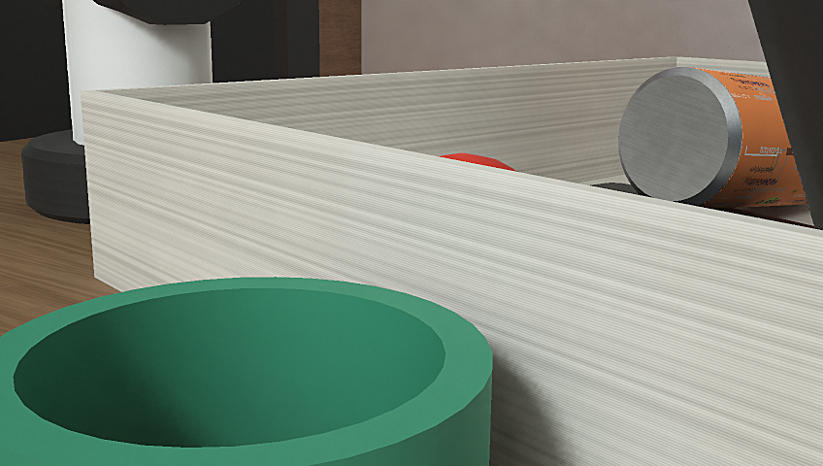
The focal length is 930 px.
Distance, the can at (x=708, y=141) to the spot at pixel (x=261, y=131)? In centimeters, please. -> Straight line: 23.1 centimetres.
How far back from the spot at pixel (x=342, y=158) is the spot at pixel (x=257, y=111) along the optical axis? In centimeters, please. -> Close to 17.0 centimetres.
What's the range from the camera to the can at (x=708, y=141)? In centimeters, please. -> Roughly 41.7 centimetres.
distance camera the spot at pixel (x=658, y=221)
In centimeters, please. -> About 16.9 centimetres.
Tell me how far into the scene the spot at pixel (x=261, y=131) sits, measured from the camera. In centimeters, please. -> About 26.6 centimetres from the camera.
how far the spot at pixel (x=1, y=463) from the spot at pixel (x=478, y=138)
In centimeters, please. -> The distance is about 38.9 centimetres.
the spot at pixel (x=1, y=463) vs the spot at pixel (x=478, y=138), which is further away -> The spot at pixel (x=478, y=138) is deeper.
